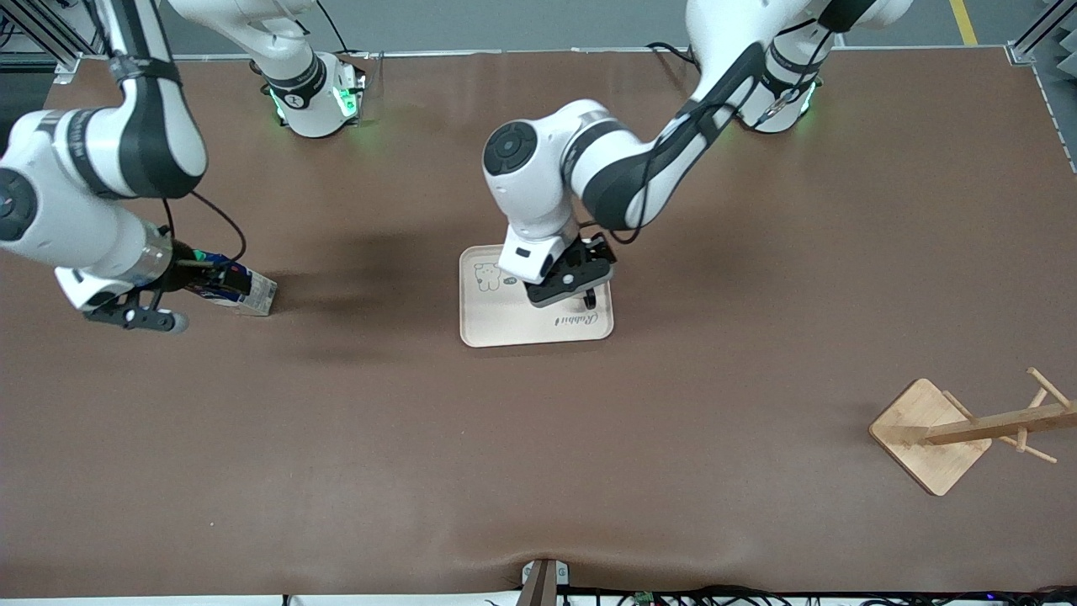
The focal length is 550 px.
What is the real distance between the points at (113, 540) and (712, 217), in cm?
129.6
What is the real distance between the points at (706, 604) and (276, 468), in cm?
80.1
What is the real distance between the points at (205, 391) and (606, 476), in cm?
78.8
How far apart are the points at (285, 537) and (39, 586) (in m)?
0.428
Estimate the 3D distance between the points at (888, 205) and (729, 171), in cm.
34.4
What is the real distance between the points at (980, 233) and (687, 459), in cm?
81.1
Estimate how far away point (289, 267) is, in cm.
117.5
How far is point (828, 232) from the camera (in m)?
1.176
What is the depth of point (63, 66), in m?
1.369
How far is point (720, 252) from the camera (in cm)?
116.1
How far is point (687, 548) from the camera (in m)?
0.962
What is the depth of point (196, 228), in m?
1.210
